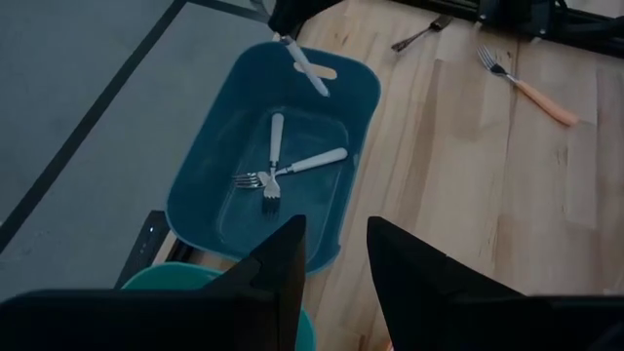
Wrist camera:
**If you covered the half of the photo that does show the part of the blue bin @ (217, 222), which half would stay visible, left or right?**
right

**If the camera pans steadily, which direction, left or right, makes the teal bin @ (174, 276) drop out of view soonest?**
right

